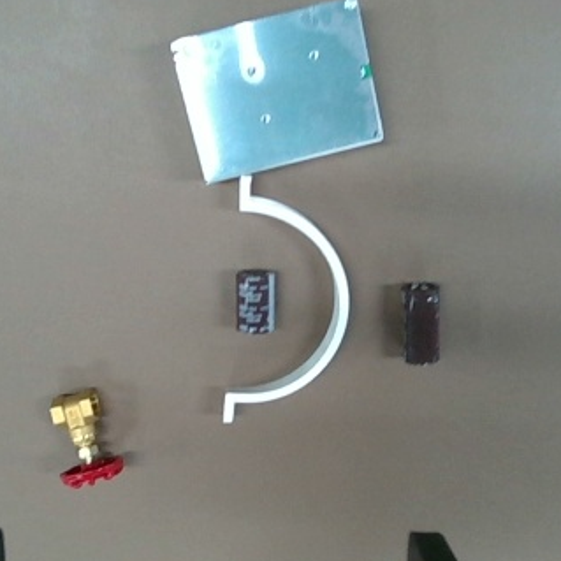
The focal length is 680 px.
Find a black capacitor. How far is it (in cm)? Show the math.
Position in the image: (252, 303)
Endpoints: (256, 269), (256, 333)
Size in the image = 333 - 269 = 64 px
Actual size: about 4.9 cm
Depth = focal length * actual size / size in the image = 680 * 4.9 / 64 = 52.1 cm
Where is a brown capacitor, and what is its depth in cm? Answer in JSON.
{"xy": [421, 320], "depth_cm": 52.7}
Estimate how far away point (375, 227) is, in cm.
53.8
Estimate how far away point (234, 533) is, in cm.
60.8
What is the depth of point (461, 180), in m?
0.529
